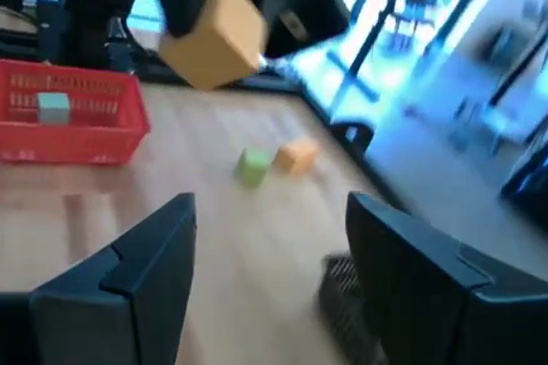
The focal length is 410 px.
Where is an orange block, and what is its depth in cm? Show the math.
Pixel: (211, 56)
Endpoints: (186, 80), (253, 7)
Span in pixels = sqrt((253 - 186)^2 + (80 - 7)^2) = 99 px
True span: about 4.3 cm
Depth = focal length * true span / span in pixels = 410 * 4.3 / 99 = 17.8 cm
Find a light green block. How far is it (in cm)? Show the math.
Pixel: (256, 159)
Endpoints: (243, 184), (260, 150)
Span in pixels = sqrt((260 - 243)^2 + (184 - 150)^2) = 38 px
True span: about 4.6 cm
Depth = focal length * true span / span in pixels = 410 * 4.6 / 38 = 49.6 cm
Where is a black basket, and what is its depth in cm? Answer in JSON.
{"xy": [343, 276], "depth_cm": 39.1}
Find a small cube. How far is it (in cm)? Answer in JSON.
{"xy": [297, 152], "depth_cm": 54.1}
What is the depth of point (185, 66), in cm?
17.7
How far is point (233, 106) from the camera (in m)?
0.637
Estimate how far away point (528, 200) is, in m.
2.557
